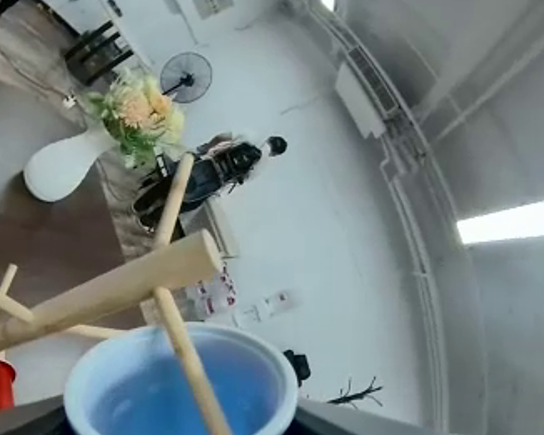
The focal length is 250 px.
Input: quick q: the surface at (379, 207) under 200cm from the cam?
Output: nope
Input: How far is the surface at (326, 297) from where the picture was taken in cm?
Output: 311
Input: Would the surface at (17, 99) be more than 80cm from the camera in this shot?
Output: nope
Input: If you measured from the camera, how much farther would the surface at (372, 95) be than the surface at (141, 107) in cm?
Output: 243
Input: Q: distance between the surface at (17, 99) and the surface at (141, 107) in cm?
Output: 37
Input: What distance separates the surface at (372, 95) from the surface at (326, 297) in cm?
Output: 232
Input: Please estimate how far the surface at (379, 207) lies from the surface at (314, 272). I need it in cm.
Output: 116
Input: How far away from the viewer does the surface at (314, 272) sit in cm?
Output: 316
